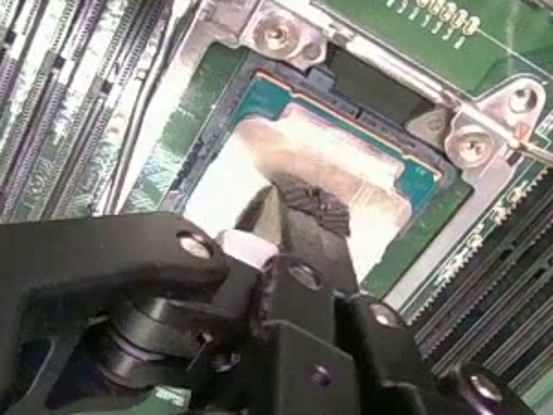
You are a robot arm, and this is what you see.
the point at x=370, y=346 distance from viewpoint: 11.6 cm
viewer distance to the point at x=515, y=83: 15.1 cm
the point at x=482, y=151 depth from viewpoint: 15.2 cm
measured depth of the point at x=197, y=199: 15.6 cm
the point at x=225, y=331 vs the point at x=395, y=92 nearer: The point at x=225, y=331
the point at x=302, y=109 distance from lens: 14.8 cm
